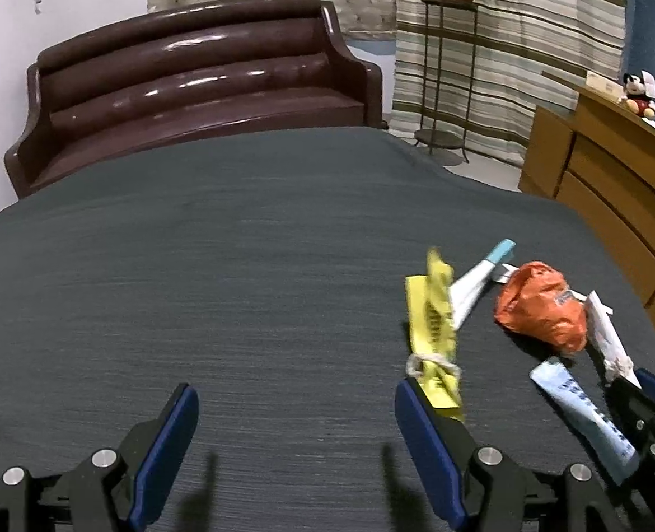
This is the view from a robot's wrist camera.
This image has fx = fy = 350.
In camera coordinates, pixel (450, 77) has a depth of 1.674 metres.
Relative to the camera, pixel (87, 159) sits at a depth of 1.208 metres.
When pixel (228, 461) and pixel (370, 341) are compared by camera distance, the farther is pixel (370, 341).
Along the camera's viewing axis, pixel (261, 169) is 0.355 metres out.
For pixel (495, 451) versus pixel (240, 55), closer to the camera is pixel (495, 451).
